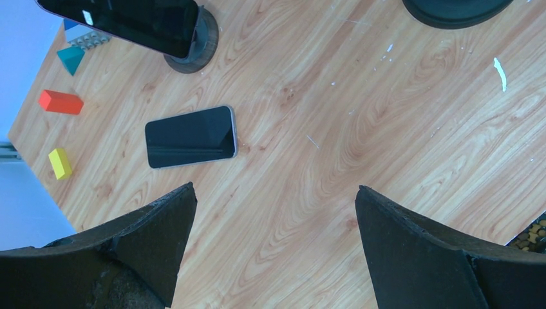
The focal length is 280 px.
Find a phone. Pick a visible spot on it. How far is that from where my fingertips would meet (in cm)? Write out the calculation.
Where the fingertips would meet: at (275, 189), depth ≈ 14.9 cm
Phone: at (192, 138), depth ≈ 38.4 cm
Ahead = object depth − fingertip depth = 38.4 − 14.9 = 23.5 cm
Right of the fingertips ≈ -11.7 cm
Down from the fingertips ≈ -4.4 cm
Straight-line distance = √(ahead² + right² + down²) = √(23.5² + (-11.7)² + (-4.4)²) = 26.6 cm
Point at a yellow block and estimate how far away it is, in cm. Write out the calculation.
Location: (57, 156)
Edge pixels: (55, 149), (65, 178)
Span in pixels = √((65 − 55)² + (178 − 149)²) = 31 px
True span ≈ 5.4 cm
Distance = focal length × true span ÷ span in pixels = 280 × 5.4 ÷ 31 = 48.8 cm
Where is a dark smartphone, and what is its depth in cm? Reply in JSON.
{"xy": [154, 22], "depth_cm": 30.4}
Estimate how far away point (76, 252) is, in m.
0.061
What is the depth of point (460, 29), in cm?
27.7
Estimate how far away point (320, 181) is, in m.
0.329
